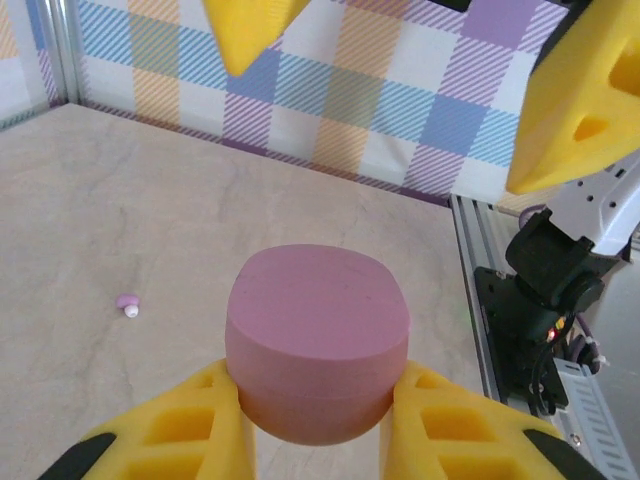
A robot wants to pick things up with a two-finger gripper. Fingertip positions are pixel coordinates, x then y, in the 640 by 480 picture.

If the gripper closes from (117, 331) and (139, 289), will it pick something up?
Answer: Yes

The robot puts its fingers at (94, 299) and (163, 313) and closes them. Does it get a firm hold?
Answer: Yes

